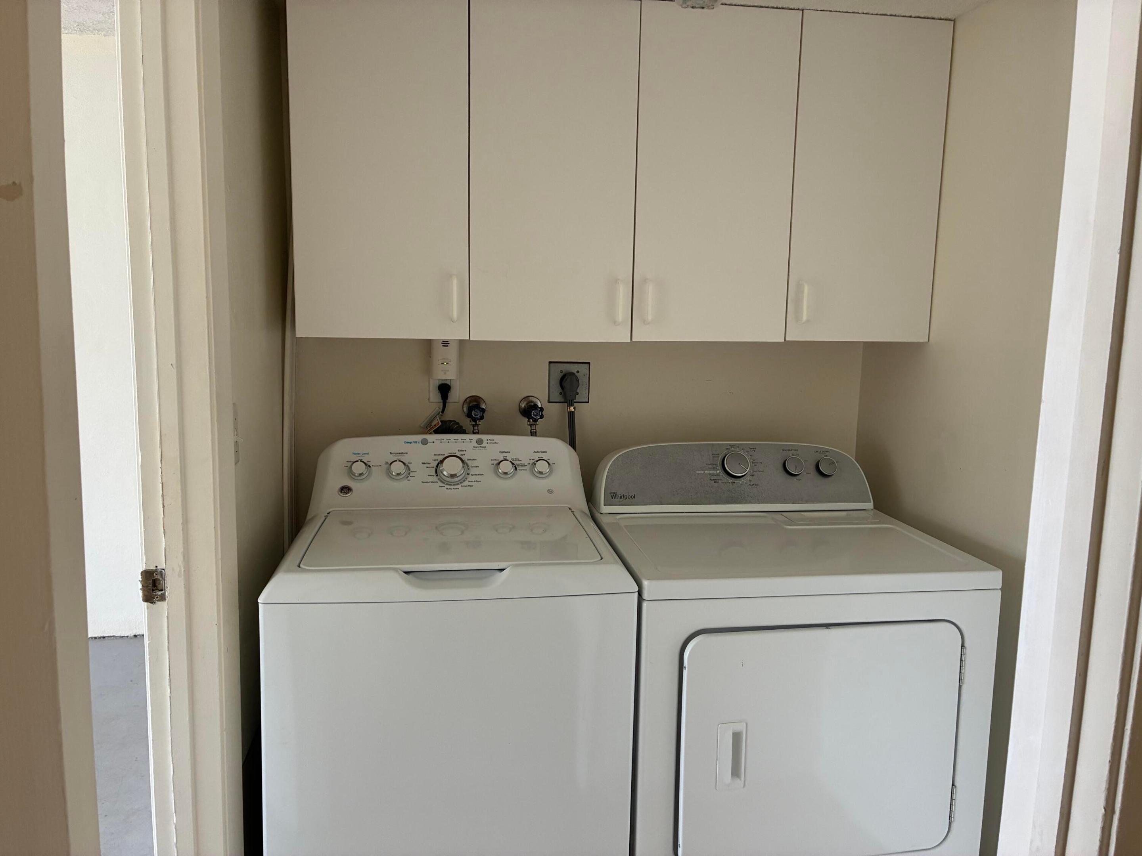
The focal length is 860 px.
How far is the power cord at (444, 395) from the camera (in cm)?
227.1
